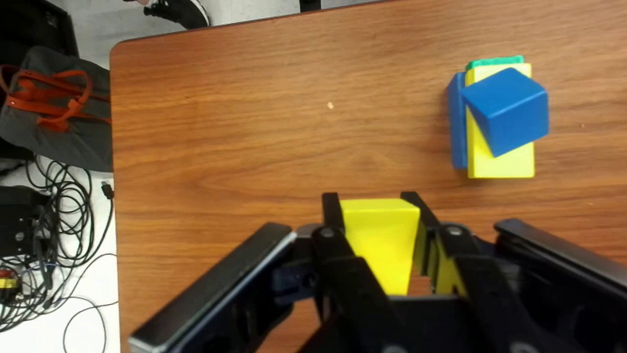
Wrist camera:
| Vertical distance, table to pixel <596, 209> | 0 mm. |
